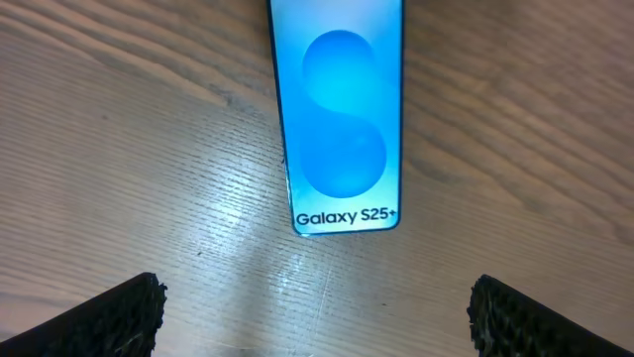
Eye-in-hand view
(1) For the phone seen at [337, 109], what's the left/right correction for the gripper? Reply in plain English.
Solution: Measured sideways from the fingers, the position of the phone seen at [337, 109] is 1 cm to the right.
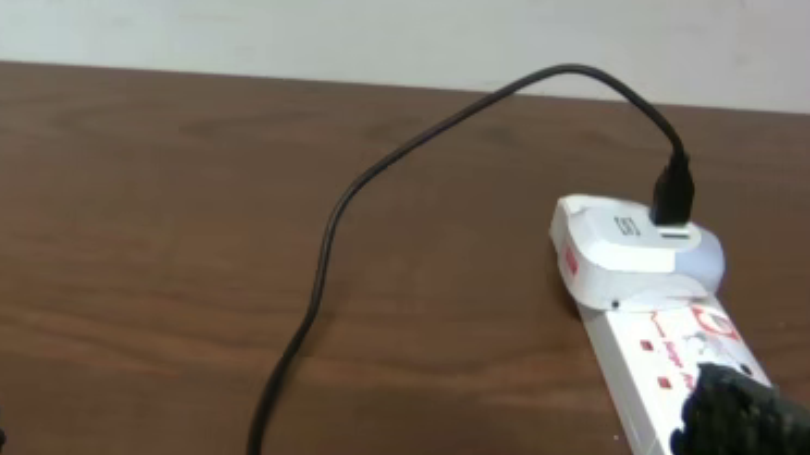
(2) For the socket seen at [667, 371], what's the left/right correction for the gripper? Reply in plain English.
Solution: Measured sideways from the fingers, the position of the socket seen at [667, 371] is 15 cm to the right.
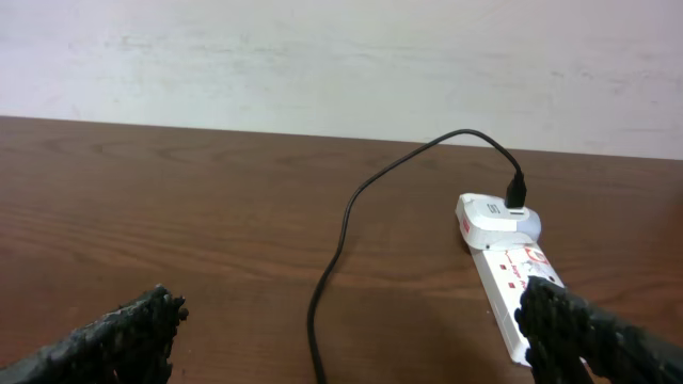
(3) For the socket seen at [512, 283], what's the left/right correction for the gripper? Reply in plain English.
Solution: Measured sideways from the fingers, the position of the socket seen at [512, 283] is 15 cm to the right.
